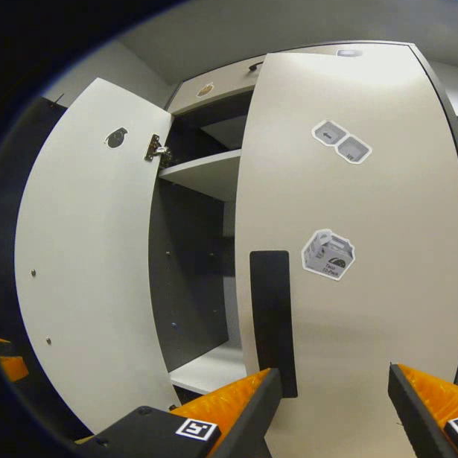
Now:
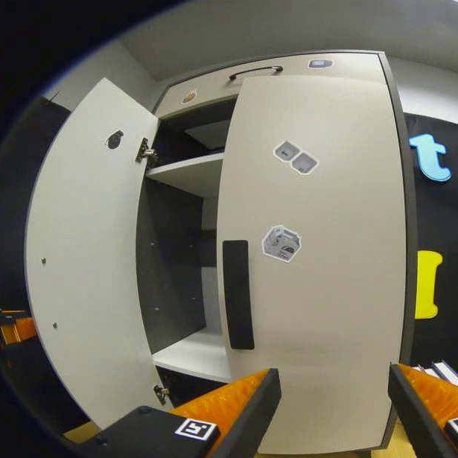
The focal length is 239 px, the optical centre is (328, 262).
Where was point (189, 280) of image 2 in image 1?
[210, 292]
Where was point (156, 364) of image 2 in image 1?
[174, 383]
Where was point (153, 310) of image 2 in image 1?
[170, 325]
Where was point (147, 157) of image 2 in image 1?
[160, 155]
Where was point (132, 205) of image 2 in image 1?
[143, 209]
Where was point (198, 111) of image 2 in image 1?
[216, 104]
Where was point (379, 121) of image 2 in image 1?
[426, 107]
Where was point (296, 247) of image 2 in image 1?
[346, 259]
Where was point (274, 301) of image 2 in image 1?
[318, 325]
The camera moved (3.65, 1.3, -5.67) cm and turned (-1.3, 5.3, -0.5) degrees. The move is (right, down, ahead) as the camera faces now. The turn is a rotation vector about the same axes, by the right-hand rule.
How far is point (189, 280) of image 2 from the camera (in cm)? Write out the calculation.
Same point in image 1: (210, 292)
Lens distortion: too large to triangulate
Depth by eye ~ 58.2 cm
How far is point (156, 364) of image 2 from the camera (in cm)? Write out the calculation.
Same point in image 1: (174, 383)
Lens distortion: too large to triangulate
Depth by eye ~ 37.4 cm
